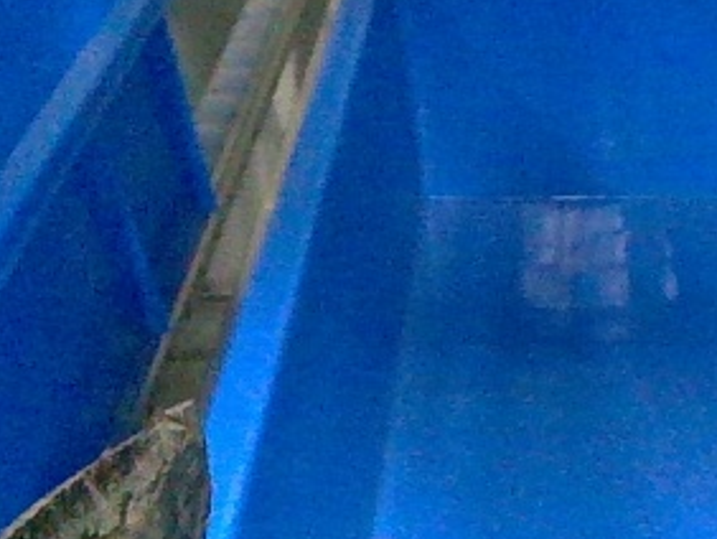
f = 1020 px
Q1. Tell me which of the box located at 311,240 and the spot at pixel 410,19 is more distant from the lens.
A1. My answer is the spot at pixel 410,19.

